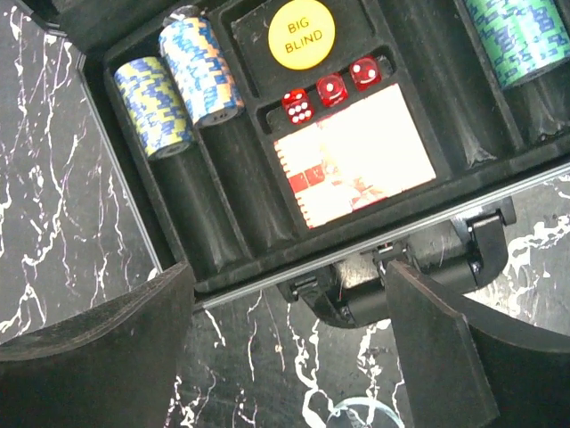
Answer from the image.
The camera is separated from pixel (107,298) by 0.362 m.
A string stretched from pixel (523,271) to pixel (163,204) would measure 0.264 m.
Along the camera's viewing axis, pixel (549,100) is 0.240 m out.
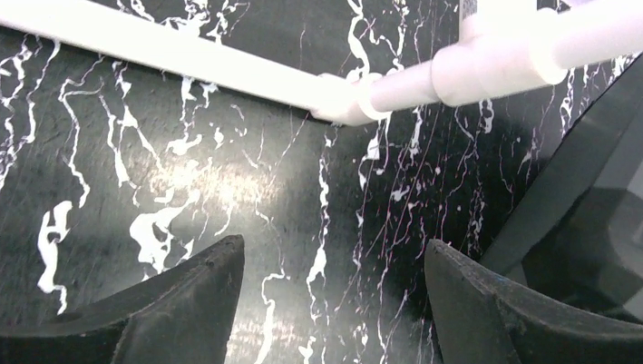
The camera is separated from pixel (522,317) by 0.071 m.
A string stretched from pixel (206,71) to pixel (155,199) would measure 0.088 m.
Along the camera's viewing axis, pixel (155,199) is 0.257 m out.
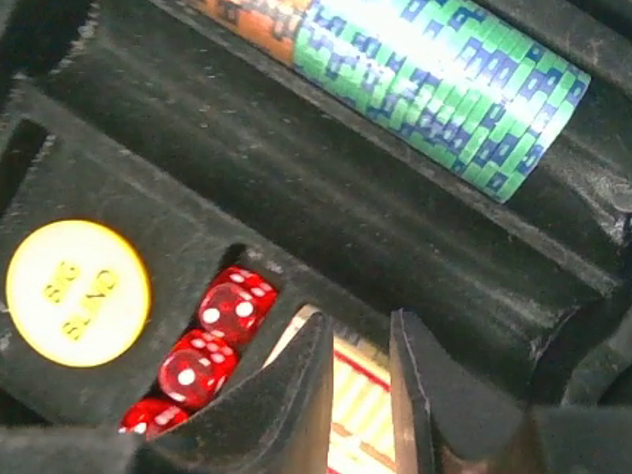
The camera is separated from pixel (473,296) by 0.190 m.
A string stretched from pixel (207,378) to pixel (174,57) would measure 0.099 m.
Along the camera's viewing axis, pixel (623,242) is 0.180 m out.
